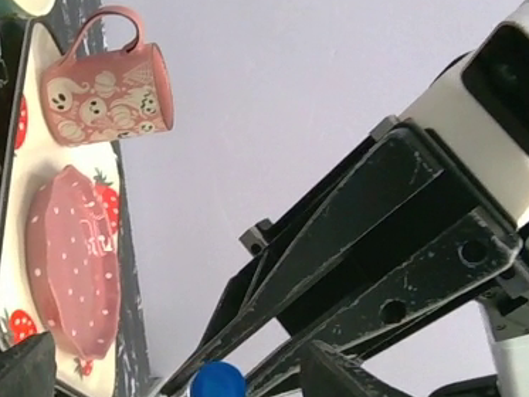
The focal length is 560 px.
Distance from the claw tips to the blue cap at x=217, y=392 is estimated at 2.0 cm.
